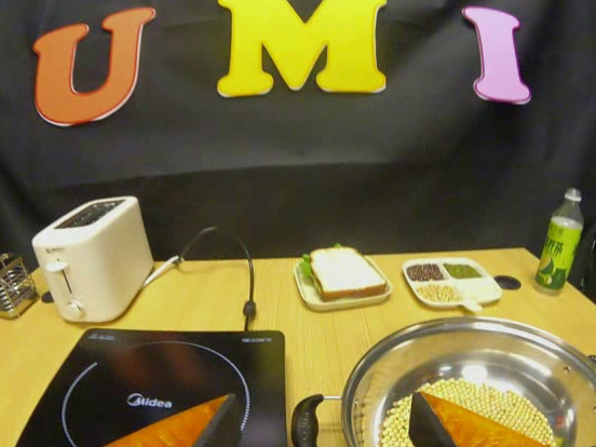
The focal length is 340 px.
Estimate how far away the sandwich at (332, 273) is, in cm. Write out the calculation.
Real span ≈ 10.8 cm
Edges: (309, 276), (375, 268)
Span in pixels = √((375 - 309)² + (276 - 268)²) = 66 px
Distance from the camera = focal length × real span / span in pixels = 340 × 10.8 / 66 = 55.6 cm
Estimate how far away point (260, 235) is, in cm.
71.8
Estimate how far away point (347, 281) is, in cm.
52.6
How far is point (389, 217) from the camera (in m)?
0.749
